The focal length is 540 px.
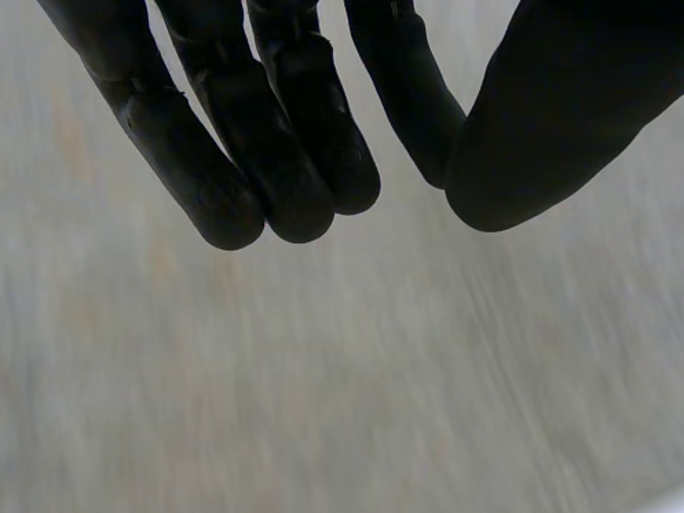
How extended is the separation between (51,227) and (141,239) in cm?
8.8

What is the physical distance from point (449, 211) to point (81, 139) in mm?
396

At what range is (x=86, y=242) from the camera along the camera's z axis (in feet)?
1.81

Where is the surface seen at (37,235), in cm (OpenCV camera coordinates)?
(-30.4, -2.1, 54.8)

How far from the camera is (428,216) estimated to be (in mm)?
595

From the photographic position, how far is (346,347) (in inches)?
22.34

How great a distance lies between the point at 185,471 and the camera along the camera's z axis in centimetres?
53.5

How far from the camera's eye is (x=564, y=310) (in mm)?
600

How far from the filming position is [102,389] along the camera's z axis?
0.54 meters

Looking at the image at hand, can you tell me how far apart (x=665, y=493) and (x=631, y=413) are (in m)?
0.09

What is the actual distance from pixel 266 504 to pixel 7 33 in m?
0.55

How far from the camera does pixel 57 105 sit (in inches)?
22.16

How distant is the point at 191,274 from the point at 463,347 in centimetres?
29.6

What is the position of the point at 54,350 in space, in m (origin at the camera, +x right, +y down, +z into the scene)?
(-0.281, 0.092, 0.537)

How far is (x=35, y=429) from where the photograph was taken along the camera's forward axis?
1.726 feet

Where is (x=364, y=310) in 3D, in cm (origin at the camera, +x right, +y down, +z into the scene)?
(2.4, 5.7, 57.5)

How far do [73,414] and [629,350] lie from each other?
0.59 m

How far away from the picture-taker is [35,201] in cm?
55.1
